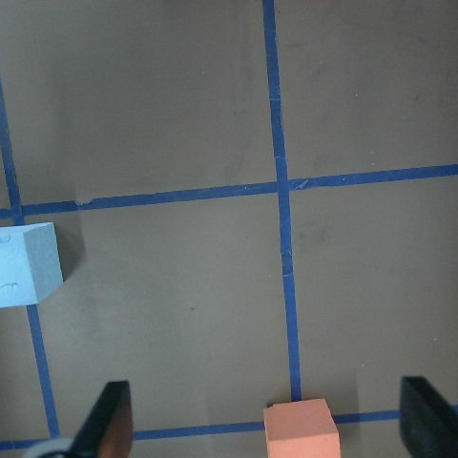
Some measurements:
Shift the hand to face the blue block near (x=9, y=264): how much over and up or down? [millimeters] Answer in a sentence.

Centering the claw on the blue block near (x=9, y=264) means moving it 187 millimeters to the left and 8 millimeters up.

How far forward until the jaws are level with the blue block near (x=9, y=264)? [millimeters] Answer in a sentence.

In the pointing direction, the distance still to close between the jaws and the blue block near (x=9, y=264) is 192 millimeters.

